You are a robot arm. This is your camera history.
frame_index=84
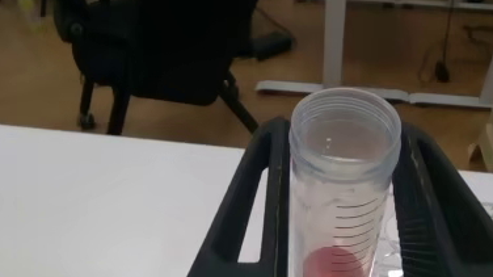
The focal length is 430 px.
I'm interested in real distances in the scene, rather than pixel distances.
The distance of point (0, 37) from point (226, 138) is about 1.41 m.
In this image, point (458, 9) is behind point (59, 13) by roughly 1.20 m.
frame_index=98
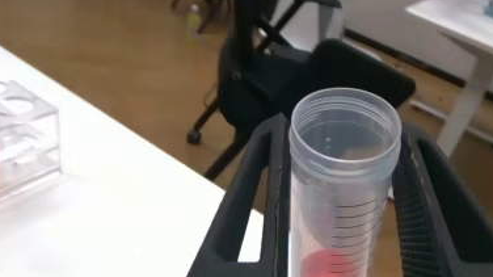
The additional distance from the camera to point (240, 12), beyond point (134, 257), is 0.60 m.
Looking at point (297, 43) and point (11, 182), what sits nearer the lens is point (11, 182).
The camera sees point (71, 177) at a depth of 0.42 m.
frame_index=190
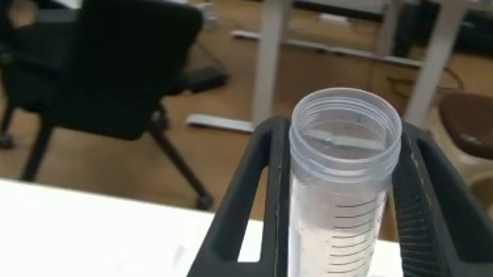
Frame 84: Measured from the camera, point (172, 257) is 0.27 m away.
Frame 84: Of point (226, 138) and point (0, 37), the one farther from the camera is point (0, 37).
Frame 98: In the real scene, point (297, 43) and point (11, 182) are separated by 1.76 m, point to point.
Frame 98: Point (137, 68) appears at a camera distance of 2.13 m.
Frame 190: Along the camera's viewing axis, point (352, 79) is 2.22 m out.
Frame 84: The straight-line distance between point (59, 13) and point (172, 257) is 0.84 m.
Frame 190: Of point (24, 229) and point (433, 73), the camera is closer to point (24, 229).
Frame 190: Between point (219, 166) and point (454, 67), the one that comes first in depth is point (219, 166).
